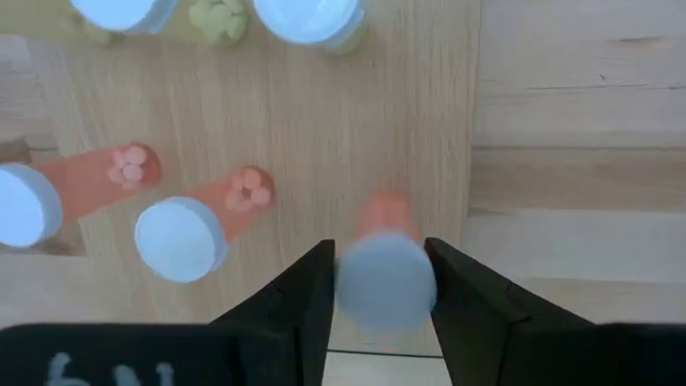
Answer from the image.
Which way do you tap the small bottle at pixel (189, 226), right or left in this view, to close the gap between it and the round white cap at pixel (384, 272)? right
If a tool must reach the small bottle at pixel (189, 226) from the side facing the round white cap at pixel (384, 272), is that right or left, from the camera's view? right
